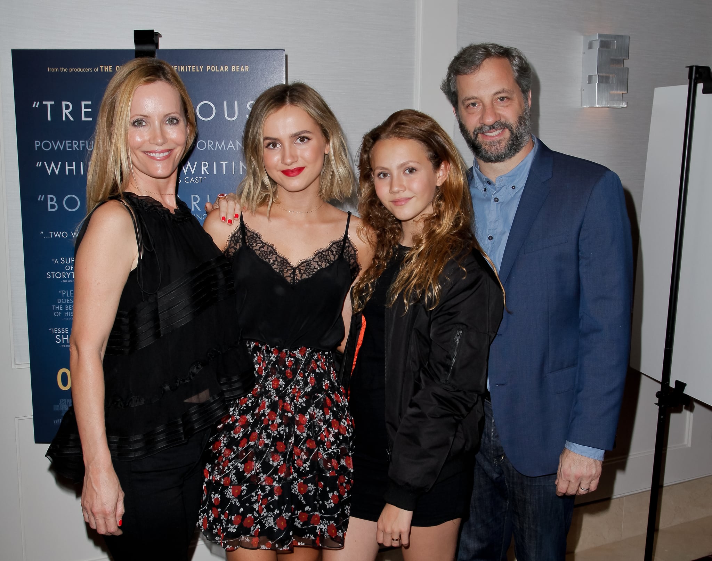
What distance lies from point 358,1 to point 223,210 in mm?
1299

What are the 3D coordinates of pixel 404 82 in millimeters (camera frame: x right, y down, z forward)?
(231, -950, 2773)

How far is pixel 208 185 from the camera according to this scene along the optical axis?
2340mm

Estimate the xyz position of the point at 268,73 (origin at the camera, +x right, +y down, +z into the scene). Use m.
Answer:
(-0.34, -0.79, 2.22)

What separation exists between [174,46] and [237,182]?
2.15 ft

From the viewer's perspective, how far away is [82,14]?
2.32 metres

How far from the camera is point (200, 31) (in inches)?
96.9

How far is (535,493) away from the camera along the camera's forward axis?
1.92 m

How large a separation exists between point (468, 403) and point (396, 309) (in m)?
0.34

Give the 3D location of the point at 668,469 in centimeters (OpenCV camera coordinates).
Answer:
(194, 117, 358)

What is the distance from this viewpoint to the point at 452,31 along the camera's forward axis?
2.79 m

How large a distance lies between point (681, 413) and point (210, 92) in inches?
129

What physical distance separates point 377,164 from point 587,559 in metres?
2.68

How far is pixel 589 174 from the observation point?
182 cm

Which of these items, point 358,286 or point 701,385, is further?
point 701,385

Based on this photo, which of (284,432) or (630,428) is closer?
(284,432)

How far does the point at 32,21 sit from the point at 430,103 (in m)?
1.72

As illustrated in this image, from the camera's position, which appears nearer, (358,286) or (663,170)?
(358,286)

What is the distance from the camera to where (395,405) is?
171 cm

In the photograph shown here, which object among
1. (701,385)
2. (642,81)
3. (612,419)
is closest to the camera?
(612,419)

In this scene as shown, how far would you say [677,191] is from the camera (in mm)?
2652

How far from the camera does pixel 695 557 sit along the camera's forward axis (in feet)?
10.5

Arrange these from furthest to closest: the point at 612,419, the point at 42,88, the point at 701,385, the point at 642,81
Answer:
the point at 642,81, the point at 701,385, the point at 42,88, the point at 612,419
